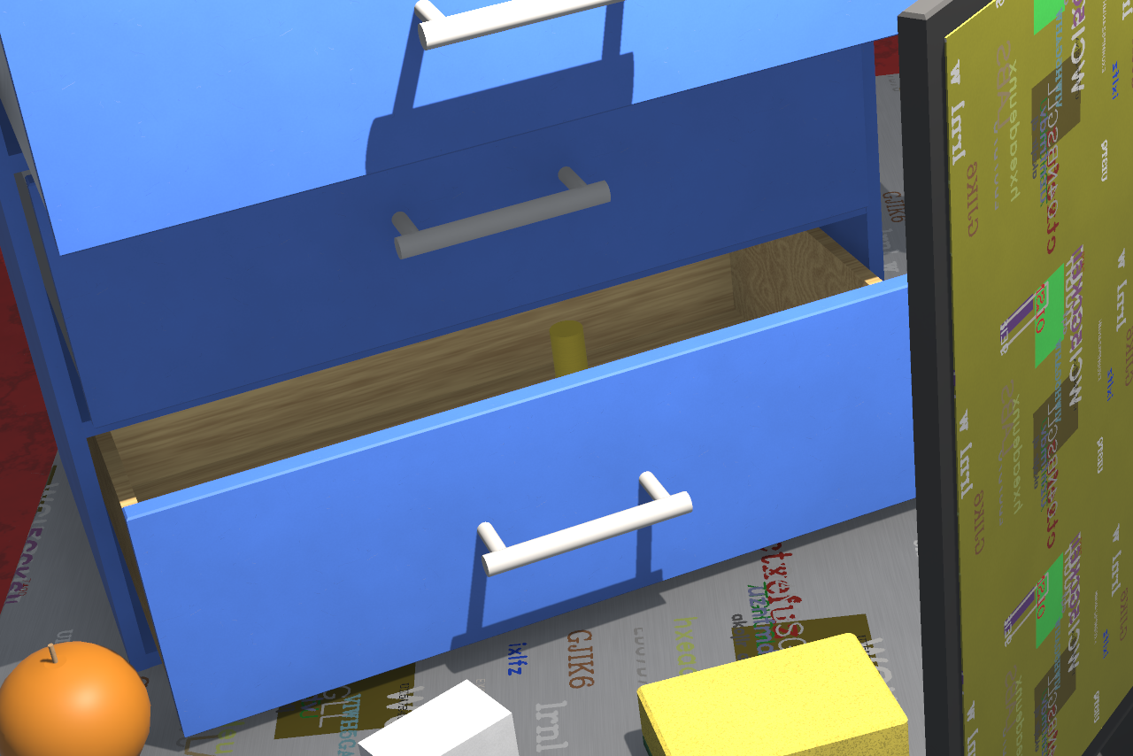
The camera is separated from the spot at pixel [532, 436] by 1028 mm.
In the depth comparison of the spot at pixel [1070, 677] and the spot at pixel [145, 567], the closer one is the spot at pixel [1070, 677].
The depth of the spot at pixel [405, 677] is 1070 mm.
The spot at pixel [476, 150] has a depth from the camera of 1024 mm.
